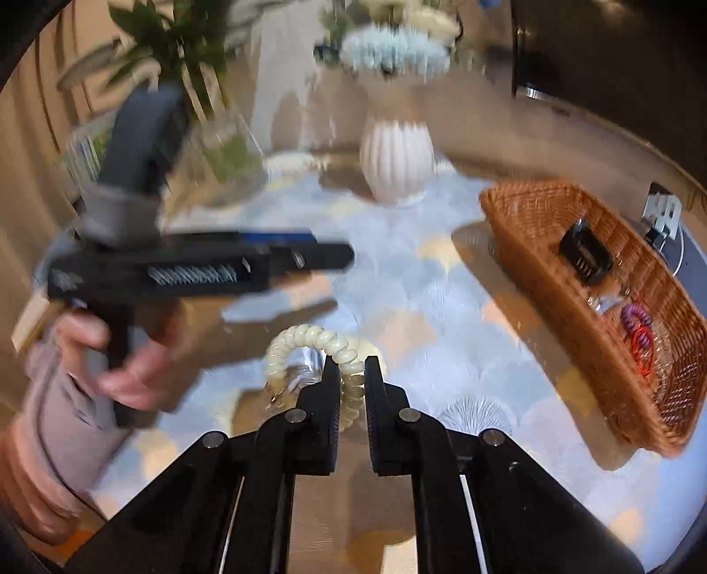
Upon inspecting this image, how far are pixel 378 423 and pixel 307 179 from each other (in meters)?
0.42

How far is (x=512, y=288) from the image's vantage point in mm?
224

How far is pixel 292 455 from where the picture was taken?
6.6cm

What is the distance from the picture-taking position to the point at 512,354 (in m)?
0.18

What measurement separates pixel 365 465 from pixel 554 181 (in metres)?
0.35

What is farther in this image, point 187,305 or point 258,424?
point 187,305

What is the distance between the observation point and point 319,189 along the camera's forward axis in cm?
39.0

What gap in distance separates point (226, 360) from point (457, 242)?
0.26m

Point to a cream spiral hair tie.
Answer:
(317, 344)

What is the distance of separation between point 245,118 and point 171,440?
0.52m

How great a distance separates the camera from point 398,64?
0.604 feet

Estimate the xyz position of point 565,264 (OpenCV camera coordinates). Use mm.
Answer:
(213, -29, 210)

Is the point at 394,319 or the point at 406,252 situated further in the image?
the point at 406,252

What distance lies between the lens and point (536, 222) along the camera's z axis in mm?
253

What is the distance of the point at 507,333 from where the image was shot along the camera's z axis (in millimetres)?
196

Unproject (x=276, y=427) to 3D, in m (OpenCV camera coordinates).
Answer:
(-0.023, 0.040, 0.072)

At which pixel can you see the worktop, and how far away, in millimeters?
[420, 309], 224 millimeters

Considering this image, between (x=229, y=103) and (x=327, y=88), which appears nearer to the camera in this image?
(x=229, y=103)

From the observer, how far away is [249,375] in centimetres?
20.0
